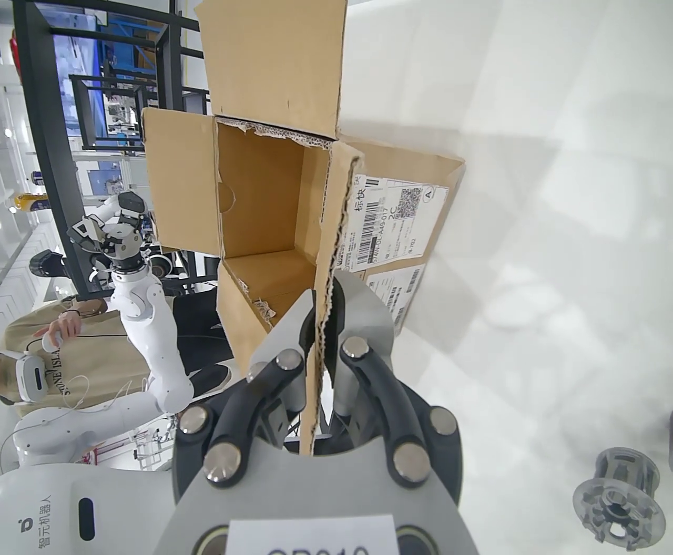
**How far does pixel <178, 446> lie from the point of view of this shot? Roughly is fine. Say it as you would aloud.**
Sixty-four millimetres

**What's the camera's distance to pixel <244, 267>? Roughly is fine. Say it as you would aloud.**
Four hundred seventeen millimetres

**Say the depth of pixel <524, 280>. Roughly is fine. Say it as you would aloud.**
Two hundred twenty-eight millimetres

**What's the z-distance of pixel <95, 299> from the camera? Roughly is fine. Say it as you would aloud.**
Eight hundred seven millimetres

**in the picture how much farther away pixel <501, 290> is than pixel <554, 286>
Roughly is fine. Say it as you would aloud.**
Thirty-six millimetres

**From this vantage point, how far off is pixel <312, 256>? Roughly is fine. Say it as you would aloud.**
Four hundred seventy-one millimetres

